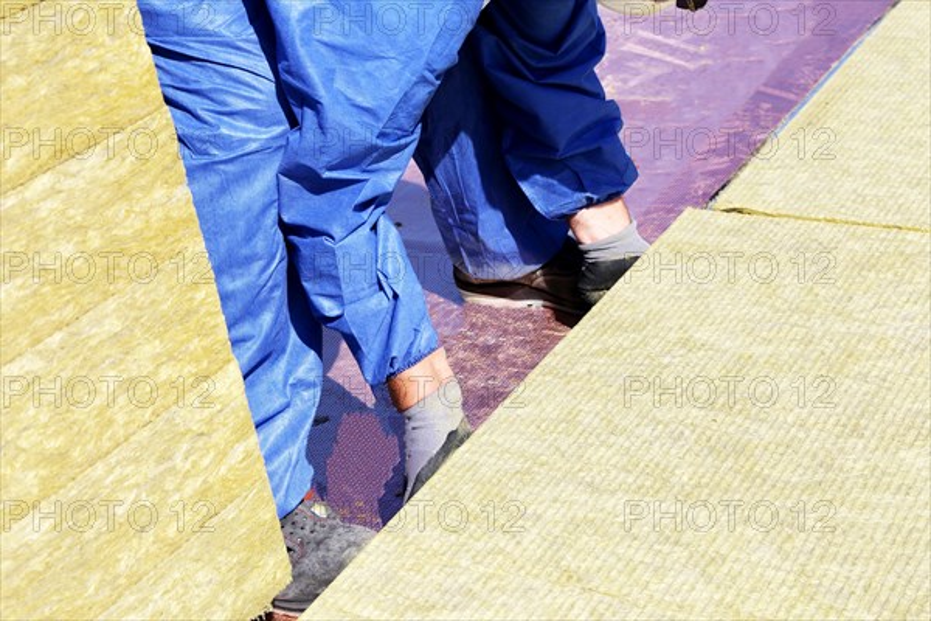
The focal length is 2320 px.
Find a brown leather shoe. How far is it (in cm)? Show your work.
Location: (531, 286)
Edges: (460, 292), (577, 281)
Span in pixels = sqrt((577 - 460)**2 + (292 - 281)**2) = 118 px
Actual span ~ 18.1 cm
Depth = focal length * actual span / span in pixels = 2320 * 18.1 / 118 = 355.9 cm
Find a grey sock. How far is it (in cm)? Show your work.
Location: (430, 427)
Edges: (405, 497), (455, 381)
Span in pixels = sqrt((455 - 405)**2 + (497 - 381)**2) = 126 px
Actual span ~ 16.8 cm
Depth = focal length * actual span / span in pixels = 2320 * 16.8 / 126 = 309.3 cm
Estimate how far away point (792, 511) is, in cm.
253.7
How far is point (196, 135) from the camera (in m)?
2.850
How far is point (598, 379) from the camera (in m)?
2.765
